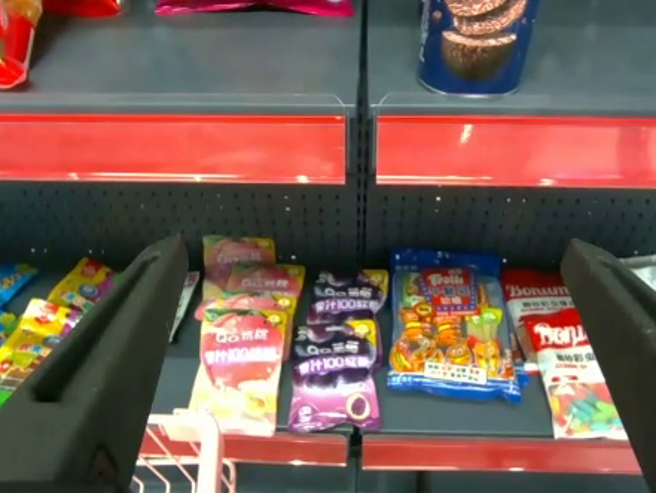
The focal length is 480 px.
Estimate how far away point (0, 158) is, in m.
0.300
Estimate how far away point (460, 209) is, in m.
0.688
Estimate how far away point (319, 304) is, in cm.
68.5
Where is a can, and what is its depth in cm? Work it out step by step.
Position in the image: (476, 30)
Endpoints: (421, 47), (527, 47)
Apparent size = 527 - 421 = 106 px
Real size ≈ 6.0 cm
Distance from the camera = focal length × real size / apparent size = 480 × 6.0 / 106 = 27.2 cm
